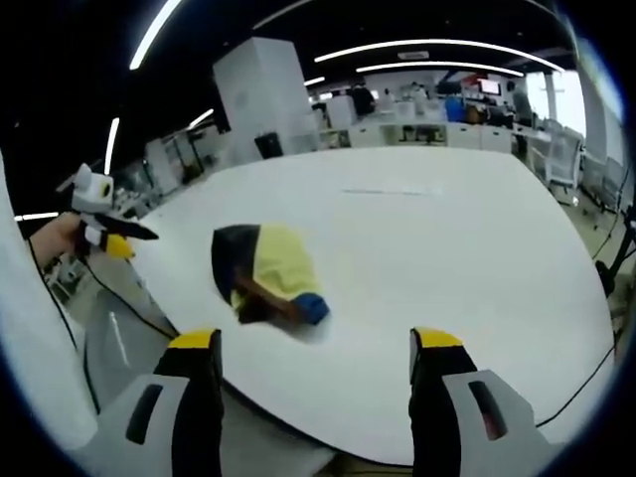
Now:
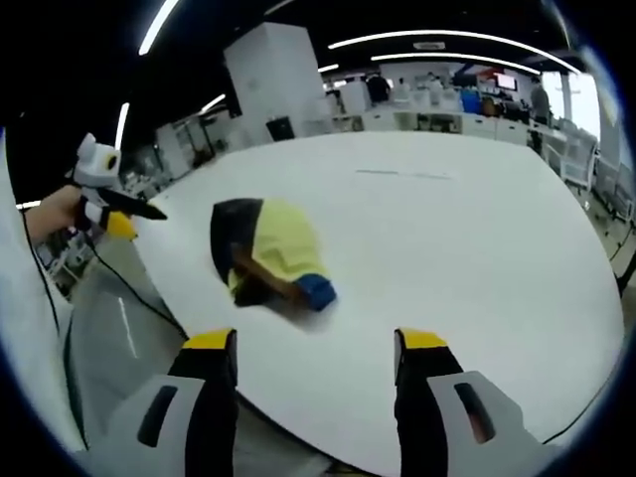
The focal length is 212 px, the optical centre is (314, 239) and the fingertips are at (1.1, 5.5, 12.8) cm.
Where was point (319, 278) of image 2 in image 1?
[315, 296]
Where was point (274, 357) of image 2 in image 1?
[279, 366]
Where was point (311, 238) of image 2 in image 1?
[306, 260]
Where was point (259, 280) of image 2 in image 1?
[260, 299]
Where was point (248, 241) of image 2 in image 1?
[249, 265]
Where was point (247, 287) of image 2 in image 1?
[249, 306]
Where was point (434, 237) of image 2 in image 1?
[418, 253]
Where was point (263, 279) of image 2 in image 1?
[264, 298]
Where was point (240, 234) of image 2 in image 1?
[242, 258]
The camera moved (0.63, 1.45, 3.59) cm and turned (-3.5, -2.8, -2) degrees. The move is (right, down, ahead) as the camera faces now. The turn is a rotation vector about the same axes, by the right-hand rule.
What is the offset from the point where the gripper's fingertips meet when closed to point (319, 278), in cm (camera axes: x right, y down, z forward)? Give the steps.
Match in image 1: (315, 296)
Lens distortion: small
Corrected for the turn = (315, 296) rotated by (3.5, 2.8, 2) degrees = (324, 283)
Parallax in x = 324 − 319 = 5 px, too small to triangulate
Depth ≈ 25.0 cm
Right of the camera = (x − centre x) × depth ÷ focal length = (319 − 314) × 25.0 ÷ 212 = 0.6 cm
Down from the camera = (y − centre y) × depth ÷ focal length = (278 − 239) × 25.0 ÷ 212 = 4.6 cm
Offset = (right, down, depth) − fingertips = (0.6, 4.6, 25.0) − (1.1, 5.5, 12.8) = (-0.5, -0.9, 12.2) cm
Would closing now pinch that exact spot? no
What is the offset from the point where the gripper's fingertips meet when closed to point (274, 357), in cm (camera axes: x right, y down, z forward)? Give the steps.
Match in image 1: (279, 366)
Lens distortion: too large to triangulate
Depth ≈ 20.9 cm
Right of the camera ≈ -4.5 cm
Down from the camera ≈ 13.3 cm
Offset = (right, down, depth) − fingertips = (-4.5, 13.3, 20.9) − (1.1, 5.5, 12.8) = (-5.6, 7.8, 8.1) cm
Would closing now pinch that exact spot? no
